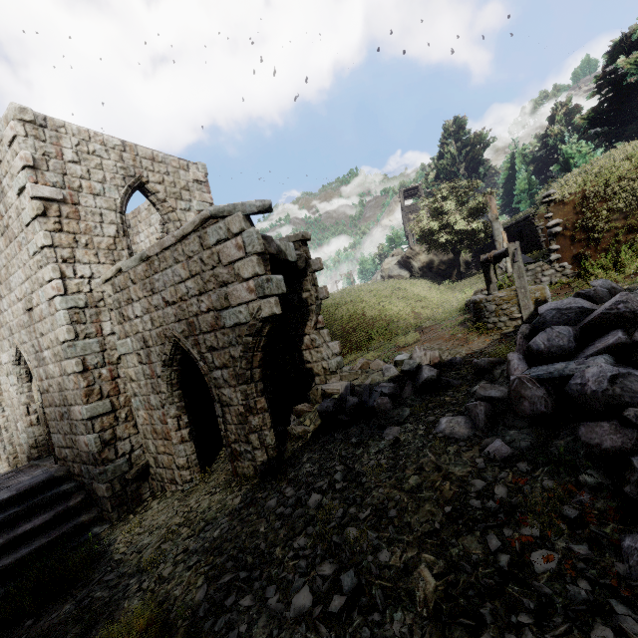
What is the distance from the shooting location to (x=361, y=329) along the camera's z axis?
15625 mm

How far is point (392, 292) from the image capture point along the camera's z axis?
17.5 meters

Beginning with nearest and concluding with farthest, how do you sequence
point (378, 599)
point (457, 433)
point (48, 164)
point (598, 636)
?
point (598, 636)
point (378, 599)
point (457, 433)
point (48, 164)

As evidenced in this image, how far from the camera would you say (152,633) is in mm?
3590

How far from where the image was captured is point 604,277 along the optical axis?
8781 millimetres

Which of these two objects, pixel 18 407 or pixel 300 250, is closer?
pixel 300 250

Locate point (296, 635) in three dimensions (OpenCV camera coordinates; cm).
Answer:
(-22, 311, 313)

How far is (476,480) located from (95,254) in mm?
10498

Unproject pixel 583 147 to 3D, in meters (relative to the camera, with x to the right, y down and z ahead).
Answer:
(28.94, -18.80, 34.88)

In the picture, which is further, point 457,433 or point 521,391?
point 457,433

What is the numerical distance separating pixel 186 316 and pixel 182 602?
5.03m

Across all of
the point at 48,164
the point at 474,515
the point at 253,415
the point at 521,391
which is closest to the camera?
the point at 474,515

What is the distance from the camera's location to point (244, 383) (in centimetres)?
650

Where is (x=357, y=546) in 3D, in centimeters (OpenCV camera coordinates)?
(45, 270, 378)

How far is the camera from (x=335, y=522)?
14.1 ft

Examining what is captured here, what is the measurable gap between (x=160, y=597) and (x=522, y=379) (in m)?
5.92

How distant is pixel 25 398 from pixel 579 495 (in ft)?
48.9

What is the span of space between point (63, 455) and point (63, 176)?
8036 mm

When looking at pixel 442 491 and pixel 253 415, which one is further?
pixel 253 415

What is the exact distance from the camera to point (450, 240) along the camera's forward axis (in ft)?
77.0

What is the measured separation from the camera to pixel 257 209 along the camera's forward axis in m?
5.77

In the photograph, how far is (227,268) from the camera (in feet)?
20.9

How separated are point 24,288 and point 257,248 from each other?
8.32 m
